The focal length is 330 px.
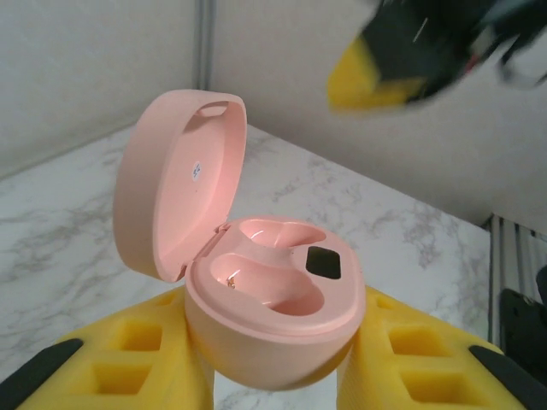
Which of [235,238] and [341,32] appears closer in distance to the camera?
[235,238]

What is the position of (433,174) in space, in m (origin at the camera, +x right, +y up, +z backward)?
(0.335, 0.061, -0.686)

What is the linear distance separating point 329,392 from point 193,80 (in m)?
0.749

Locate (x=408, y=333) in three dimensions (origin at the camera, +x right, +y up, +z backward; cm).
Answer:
(2.8, -2.6, -6.7)

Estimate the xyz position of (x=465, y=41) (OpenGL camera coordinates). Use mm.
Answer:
(121, 102, -207)

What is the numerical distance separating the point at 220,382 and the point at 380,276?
27.0 centimetres

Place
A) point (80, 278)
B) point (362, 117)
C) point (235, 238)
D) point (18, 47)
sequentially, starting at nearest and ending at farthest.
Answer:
point (235, 238) < point (80, 278) < point (18, 47) < point (362, 117)

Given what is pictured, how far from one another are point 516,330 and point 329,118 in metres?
0.508

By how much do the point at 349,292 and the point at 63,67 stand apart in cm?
62.7

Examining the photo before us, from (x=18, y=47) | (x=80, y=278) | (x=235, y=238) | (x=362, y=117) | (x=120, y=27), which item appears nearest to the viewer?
(x=235, y=238)

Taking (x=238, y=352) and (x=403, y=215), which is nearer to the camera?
(x=238, y=352)

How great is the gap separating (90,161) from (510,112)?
72.6cm

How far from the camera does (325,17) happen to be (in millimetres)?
639

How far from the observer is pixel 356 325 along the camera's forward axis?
64 mm

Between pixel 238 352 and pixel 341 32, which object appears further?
pixel 341 32

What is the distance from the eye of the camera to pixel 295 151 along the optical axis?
713mm

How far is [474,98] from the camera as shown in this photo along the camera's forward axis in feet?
1.914

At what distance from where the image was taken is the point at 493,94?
567mm

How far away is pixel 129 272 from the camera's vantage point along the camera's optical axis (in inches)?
16.46

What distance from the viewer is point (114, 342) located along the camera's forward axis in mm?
64

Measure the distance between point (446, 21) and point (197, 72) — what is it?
71.6cm

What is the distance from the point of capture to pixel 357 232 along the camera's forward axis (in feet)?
1.810

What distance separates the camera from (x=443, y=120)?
2.051 ft
